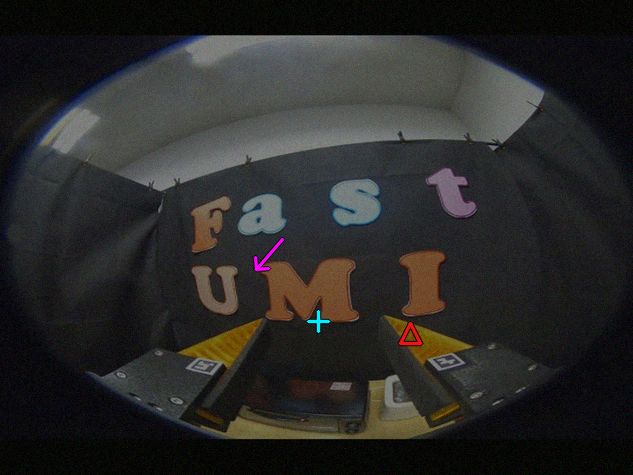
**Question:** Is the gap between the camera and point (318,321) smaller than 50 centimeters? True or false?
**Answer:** false

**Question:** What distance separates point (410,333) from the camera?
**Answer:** roughly 10 centimeters

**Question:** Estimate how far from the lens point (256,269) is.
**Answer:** roughly 71 centimeters

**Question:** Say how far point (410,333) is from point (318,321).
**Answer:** roughly 57 centimeters

